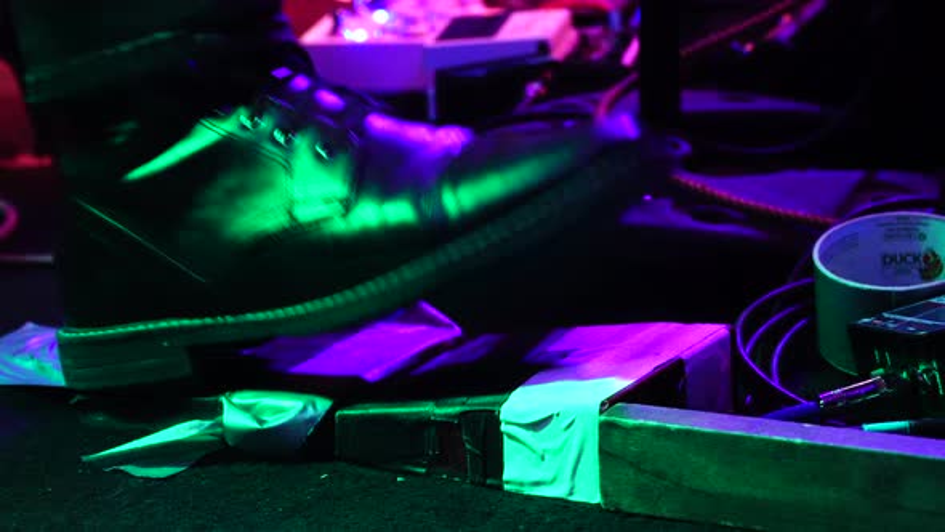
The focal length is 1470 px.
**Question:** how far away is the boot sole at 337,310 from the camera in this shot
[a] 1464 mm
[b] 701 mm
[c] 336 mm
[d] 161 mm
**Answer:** [b] 701 mm

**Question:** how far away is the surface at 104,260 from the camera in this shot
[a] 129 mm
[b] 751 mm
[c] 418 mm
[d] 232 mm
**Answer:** [b] 751 mm

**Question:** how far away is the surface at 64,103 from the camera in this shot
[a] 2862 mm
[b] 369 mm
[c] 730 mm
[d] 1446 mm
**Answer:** [c] 730 mm

